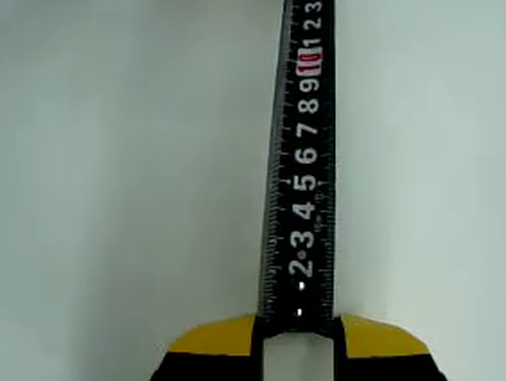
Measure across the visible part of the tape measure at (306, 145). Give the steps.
Real size ≈ 2.2 cm
Edges: (271, 145), (334, 146)
Size in the image = √((334 - 271)² + (146 - 145)²) = 63 px
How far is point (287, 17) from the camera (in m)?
0.159
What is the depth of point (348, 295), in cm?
13.0
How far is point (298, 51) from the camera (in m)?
0.149
